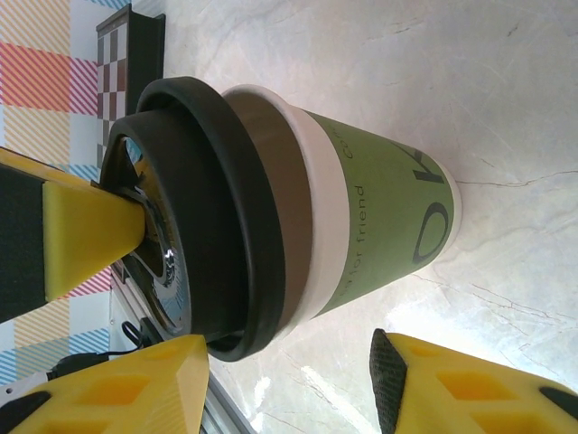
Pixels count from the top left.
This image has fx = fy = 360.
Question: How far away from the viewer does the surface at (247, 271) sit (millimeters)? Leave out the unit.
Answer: 88

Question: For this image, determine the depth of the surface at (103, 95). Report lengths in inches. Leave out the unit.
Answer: 21.1

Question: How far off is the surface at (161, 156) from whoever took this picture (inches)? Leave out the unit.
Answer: 3.4

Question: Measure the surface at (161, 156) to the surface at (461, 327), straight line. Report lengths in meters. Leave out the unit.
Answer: 0.161

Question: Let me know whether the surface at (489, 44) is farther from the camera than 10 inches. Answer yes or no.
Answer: no

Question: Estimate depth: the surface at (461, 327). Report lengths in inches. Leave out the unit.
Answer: 6.8

